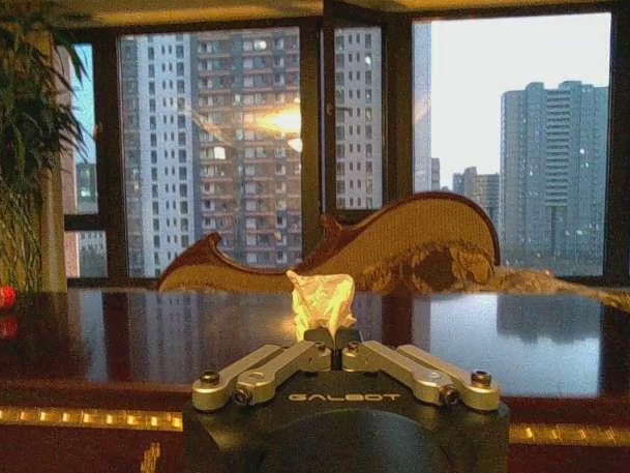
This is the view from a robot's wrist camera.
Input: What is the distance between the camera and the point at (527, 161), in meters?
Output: 2.29 meters.
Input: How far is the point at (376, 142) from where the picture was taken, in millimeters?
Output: 2312 millimeters.
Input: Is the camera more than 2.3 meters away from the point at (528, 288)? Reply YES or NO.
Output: NO.
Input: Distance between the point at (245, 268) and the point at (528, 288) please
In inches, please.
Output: 44 inches.
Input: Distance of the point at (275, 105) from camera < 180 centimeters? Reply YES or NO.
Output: NO.
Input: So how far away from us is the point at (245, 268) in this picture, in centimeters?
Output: 179 centimeters.
